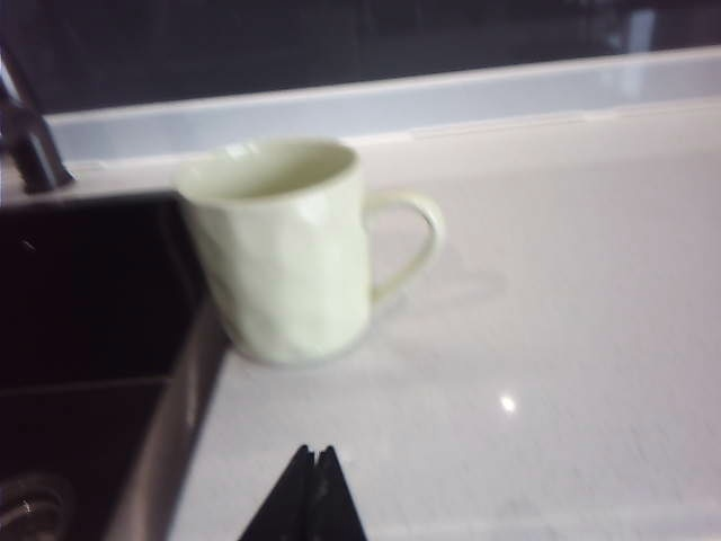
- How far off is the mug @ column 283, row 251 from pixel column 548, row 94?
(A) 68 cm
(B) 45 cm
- B
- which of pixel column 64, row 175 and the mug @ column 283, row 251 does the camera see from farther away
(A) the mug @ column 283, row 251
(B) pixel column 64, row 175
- B
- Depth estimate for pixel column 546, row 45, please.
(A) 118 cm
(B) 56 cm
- B
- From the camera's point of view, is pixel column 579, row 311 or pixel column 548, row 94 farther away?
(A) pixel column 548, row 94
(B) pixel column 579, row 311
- A
